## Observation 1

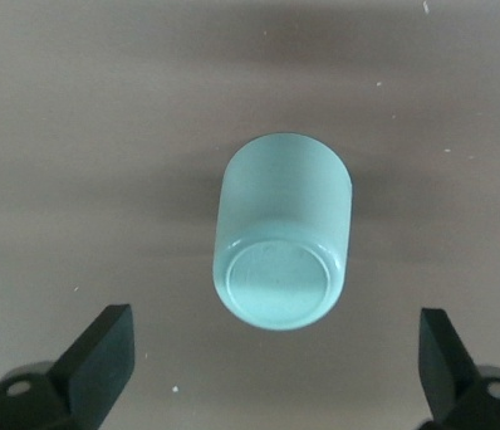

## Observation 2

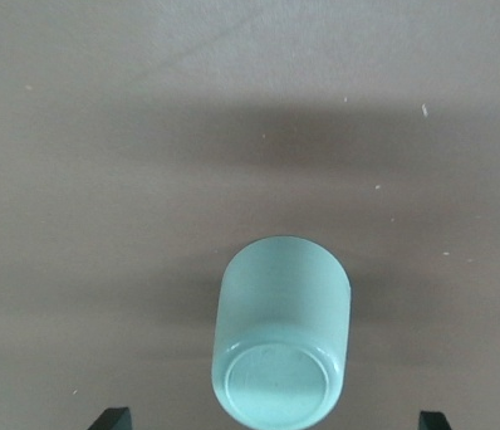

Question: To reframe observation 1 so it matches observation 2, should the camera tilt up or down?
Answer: up

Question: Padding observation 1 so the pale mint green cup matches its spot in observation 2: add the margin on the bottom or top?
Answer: top

